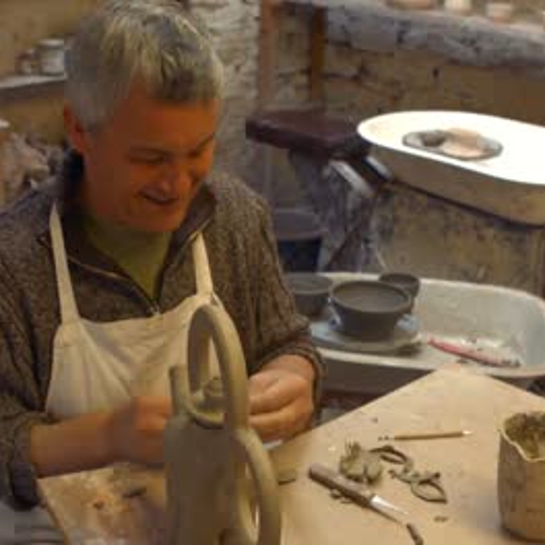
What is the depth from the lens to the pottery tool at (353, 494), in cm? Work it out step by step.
Opposite edges: (308, 468), (408, 520)
Actual span across the view ≈ 15.7 cm
Span in the image = √((408 − 308)² + (520 − 468)²) = 113 px
Focal length ≈ 1140 px
Distance = focal length × actual span / span in the image = 1140 × 15.7 / 113 = 158.4 cm
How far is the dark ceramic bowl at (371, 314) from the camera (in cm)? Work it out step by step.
Opposite edges: (329, 301), (412, 301)
Actual span across the view ≈ 20.2 cm
Span in the image = 412 − 329 = 83 px
Distance = focal length × actual span / span in the image = 1140 × 20.2 / 83 = 277.4 cm
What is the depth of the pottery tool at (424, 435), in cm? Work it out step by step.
Opposite edges: (377, 438), (472, 433)
Actual span across the view ≈ 14.5 cm
Span in the image = √((472 − 377)² + (438 − 433)²) = 95 px
Distance = focal length × actual span / span in the image = 1140 × 14.5 / 95 = 174.0 cm
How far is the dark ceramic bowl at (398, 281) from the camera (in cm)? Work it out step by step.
Opposite edges: (381, 273), (418, 293)
Actual span across the view ≈ 11.1 cm
Span in the image = √((418 − 381)² + (293 − 273)²) = 42 px
Distance = focal length × actual span / span in the image = 1140 × 11.1 / 42 = 301.3 cm
